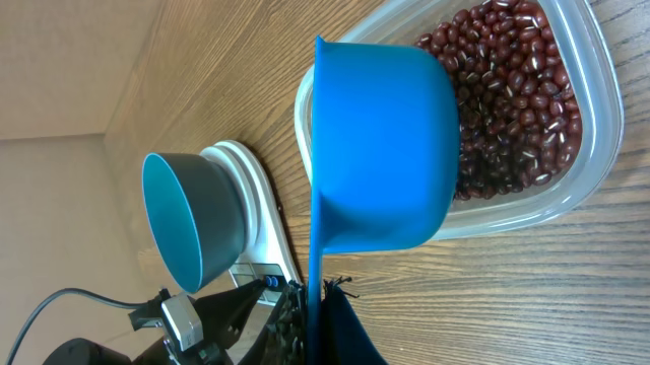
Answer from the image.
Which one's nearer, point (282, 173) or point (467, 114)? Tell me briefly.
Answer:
Closer: point (467, 114)
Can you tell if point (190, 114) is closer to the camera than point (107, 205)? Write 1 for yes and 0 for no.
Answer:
1
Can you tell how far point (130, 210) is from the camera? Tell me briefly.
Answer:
About 95.4 cm from the camera.
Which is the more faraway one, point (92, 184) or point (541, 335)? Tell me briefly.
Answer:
Farther: point (92, 184)
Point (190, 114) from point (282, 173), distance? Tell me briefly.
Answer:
24.0 cm
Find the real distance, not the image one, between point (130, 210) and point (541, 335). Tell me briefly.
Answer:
approx 102.4 cm
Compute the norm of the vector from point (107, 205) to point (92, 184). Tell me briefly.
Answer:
Around 7.7 cm.
